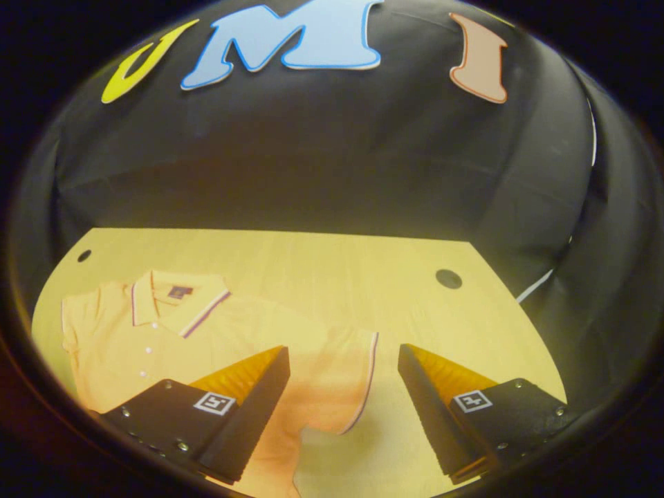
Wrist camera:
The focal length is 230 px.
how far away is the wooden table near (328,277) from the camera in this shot In camera coordinates, the wooden table near (328,277) has a depth of 36.1 cm.
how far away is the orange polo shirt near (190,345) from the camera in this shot In camera coordinates, the orange polo shirt near (190,345) has a depth of 21.0 cm.
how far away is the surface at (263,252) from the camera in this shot In camera coordinates, the surface at (263,252) has a depth of 40.9 cm.
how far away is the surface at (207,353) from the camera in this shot In camera coordinates, the surface at (207,353) has a depth of 20.5 cm.
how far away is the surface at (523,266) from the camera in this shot In camera coordinates, the surface at (523,266) has a depth of 38.7 cm.
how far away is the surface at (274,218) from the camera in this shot In camera coordinates, the surface at (274,218) has a depth of 45.1 cm.
